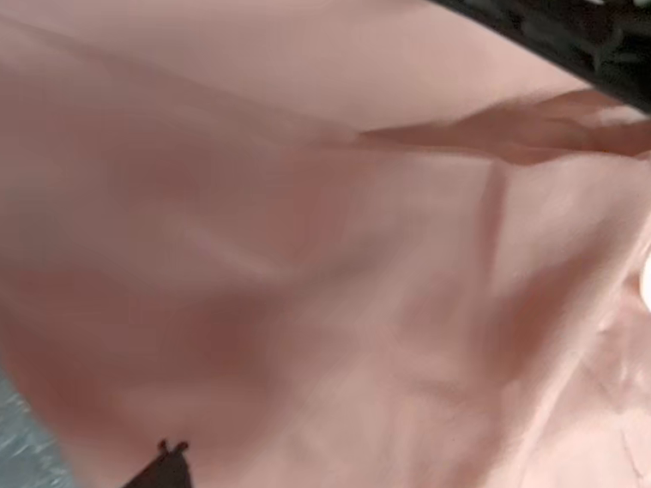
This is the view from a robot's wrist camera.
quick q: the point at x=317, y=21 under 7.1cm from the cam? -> no
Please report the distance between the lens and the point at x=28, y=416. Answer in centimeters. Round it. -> 20cm
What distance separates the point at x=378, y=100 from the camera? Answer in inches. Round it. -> 6in
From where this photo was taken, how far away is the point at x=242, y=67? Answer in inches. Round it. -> 6in
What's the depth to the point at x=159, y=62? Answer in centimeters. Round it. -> 15cm
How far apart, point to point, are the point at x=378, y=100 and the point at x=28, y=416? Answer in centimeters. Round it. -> 13cm
